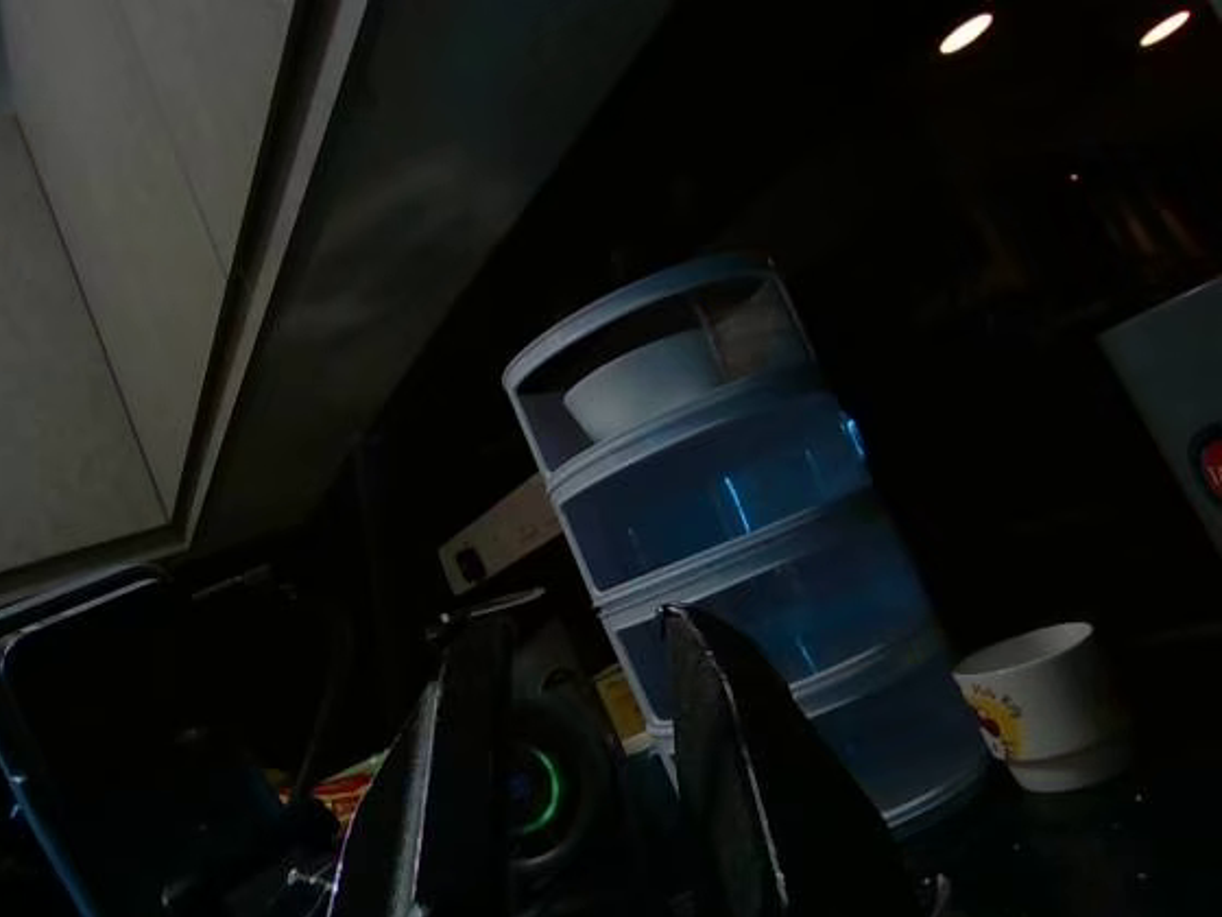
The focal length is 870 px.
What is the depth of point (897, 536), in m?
0.61
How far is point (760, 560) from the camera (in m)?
0.56
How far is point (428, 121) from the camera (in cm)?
63.9
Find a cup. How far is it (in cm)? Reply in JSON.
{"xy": [1039, 697], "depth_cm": 50.5}
